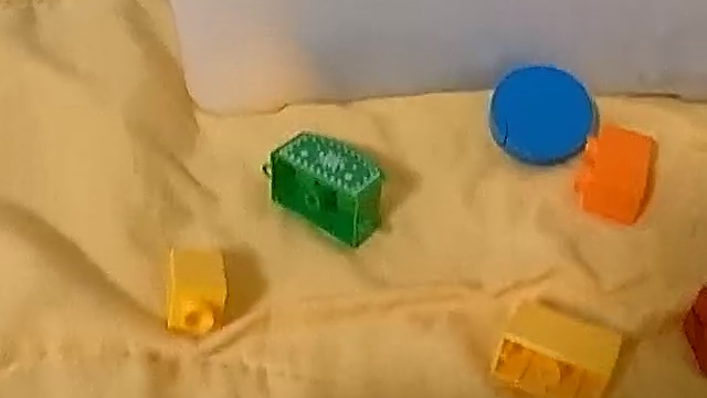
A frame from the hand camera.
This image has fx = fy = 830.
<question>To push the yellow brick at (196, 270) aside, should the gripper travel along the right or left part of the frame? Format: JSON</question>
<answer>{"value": "left"}</answer>
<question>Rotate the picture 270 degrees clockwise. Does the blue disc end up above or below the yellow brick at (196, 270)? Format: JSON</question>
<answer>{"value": "above"}</answer>
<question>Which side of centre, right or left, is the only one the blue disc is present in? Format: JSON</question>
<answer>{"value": "right"}</answer>
